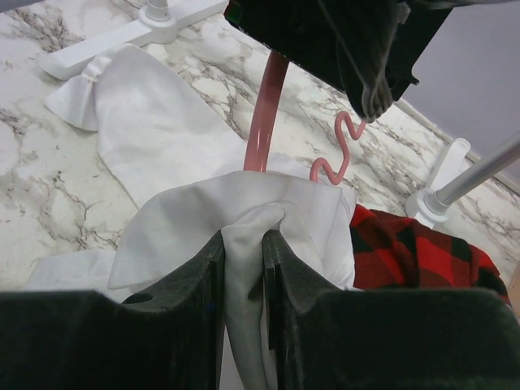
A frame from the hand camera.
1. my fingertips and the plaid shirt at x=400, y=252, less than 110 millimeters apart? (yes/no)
no
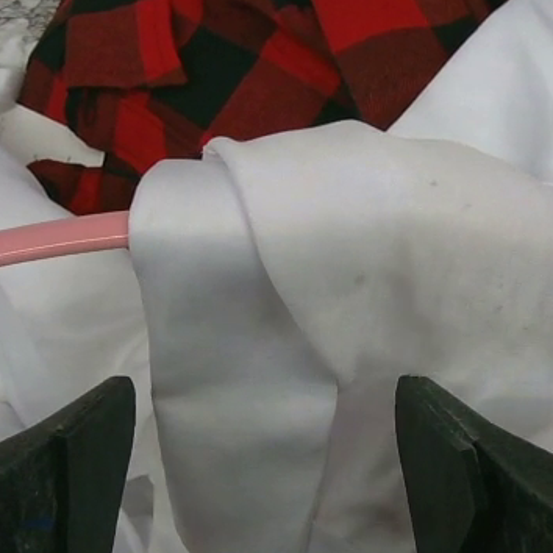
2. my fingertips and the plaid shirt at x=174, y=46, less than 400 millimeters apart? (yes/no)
yes
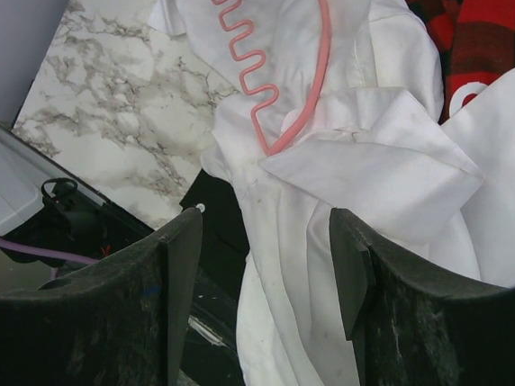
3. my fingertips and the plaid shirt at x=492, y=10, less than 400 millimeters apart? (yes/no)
yes
